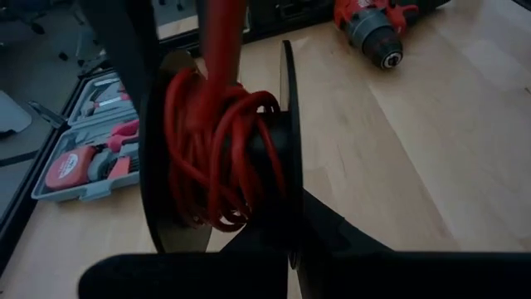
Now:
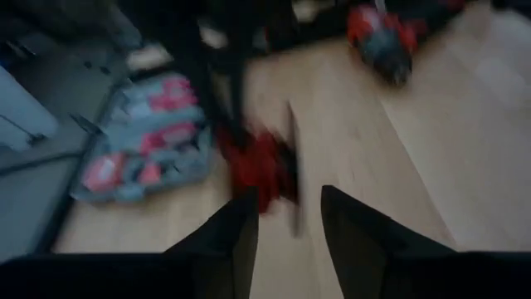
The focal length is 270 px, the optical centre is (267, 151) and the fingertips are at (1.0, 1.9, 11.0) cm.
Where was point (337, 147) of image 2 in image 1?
[324, 135]
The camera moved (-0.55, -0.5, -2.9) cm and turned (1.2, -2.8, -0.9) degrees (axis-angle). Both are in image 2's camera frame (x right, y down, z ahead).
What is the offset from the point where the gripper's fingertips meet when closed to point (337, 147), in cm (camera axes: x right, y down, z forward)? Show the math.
Same point in image 1: (324, 135)
Lens distortion: small
Corrected for the turn = (324, 135) rotated by (-1.2, 2.8, 0.9) degrees = (338, 142)
Disparity in y = 142 - 147 = -5 px, too small to triangulate
Estimated depth ≈ 34.8 cm
Right of the camera = (x - centre x) * depth / focal length = (337 - 267) * 34.8 / 270 = 9.0 cm
Down from the camera = (y - centre y) * depth / focal length = (147 - 151) * 34.8 / 270 = -0.5 cm
Offset = (right, down, depth) - fingertips = (9.0, -0.5, 34.8) - (1.0, 1.9, 11.0) = (8.0, -2.4, 23.8) cm
Is that point where the fingertips would close? no
